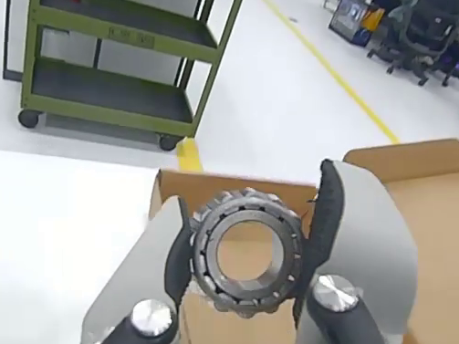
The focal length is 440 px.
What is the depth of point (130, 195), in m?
0.539
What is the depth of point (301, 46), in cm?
337.6
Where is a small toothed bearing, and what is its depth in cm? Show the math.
Location: (256, 296)
Opposite edges: (246, 189), (249, 317)
Size in the image = √((249 − 246)² + (317 − 189)²) = 128 px
Physical size ≈ 3.5 cm
Depth = focal length × physical size ÷ size in the image = 440 × 3.5 ÷ 128 = 12.0 cm
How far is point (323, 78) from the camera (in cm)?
293.9
